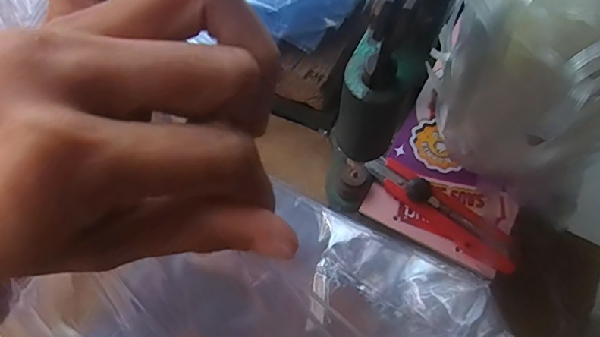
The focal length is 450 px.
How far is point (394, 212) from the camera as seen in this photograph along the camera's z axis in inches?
15.62

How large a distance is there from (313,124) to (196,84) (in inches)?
14.35

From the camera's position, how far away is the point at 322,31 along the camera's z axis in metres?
0.404

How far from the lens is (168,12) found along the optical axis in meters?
0.109

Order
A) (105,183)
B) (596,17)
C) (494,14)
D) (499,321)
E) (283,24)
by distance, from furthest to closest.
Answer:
(283,24)
(499,321)
(494,14)
(596,17)
(105,183)

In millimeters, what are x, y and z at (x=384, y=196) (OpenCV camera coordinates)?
(76, 25, 402)

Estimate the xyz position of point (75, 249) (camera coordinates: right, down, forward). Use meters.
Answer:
(-0.054, 0.019, 0.108)

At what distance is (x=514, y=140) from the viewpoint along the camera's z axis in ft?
1.039

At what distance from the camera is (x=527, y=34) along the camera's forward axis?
0.873 feet

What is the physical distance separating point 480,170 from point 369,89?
0.154 metres

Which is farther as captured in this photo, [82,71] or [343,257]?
[343,257]

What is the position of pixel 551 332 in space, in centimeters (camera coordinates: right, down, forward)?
(22.0, 14.3, 39.0)

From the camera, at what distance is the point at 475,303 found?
1.165ft

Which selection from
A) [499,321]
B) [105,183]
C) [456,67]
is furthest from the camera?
[499,321]

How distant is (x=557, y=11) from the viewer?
257 millimetres

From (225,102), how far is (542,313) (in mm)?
399

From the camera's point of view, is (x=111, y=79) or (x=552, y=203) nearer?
(x=111, y=79)

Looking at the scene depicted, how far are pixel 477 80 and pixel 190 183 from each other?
0.811ft

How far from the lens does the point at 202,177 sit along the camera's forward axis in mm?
102

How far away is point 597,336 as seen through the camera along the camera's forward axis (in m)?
1.030

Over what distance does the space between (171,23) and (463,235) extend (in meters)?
0.335

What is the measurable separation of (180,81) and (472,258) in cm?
34.1
